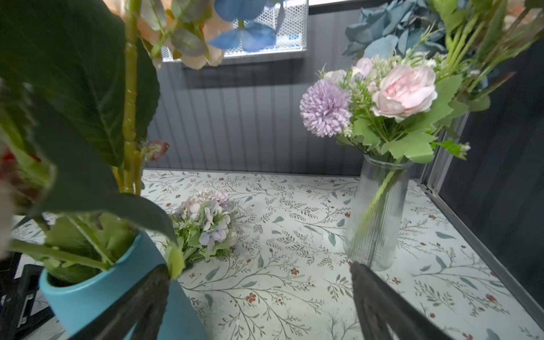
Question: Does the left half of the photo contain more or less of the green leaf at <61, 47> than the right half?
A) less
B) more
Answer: B

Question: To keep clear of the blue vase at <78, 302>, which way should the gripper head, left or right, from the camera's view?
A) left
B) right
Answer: B

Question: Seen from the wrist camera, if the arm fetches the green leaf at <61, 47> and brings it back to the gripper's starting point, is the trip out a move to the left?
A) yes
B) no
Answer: A

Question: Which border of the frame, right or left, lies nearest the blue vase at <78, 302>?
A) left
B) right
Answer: A

